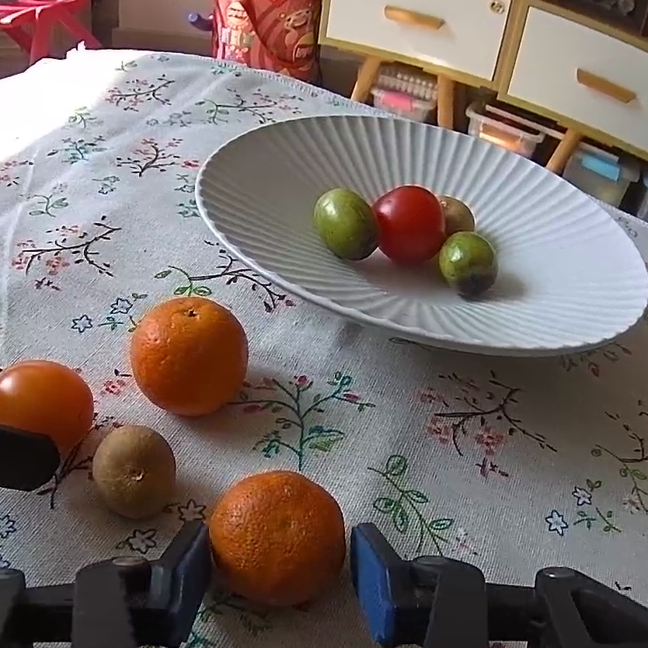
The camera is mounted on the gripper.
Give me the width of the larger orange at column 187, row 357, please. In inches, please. about 1.6 inches
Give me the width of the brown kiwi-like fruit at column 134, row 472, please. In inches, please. about 1.0 inches
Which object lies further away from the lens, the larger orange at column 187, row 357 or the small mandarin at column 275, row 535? the larger orange
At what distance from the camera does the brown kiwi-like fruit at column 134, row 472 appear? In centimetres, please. about 16.2 centimetres
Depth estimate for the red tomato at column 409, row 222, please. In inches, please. about 9.9 inches
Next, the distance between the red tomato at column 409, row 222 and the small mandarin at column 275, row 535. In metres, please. about 0.170 metres
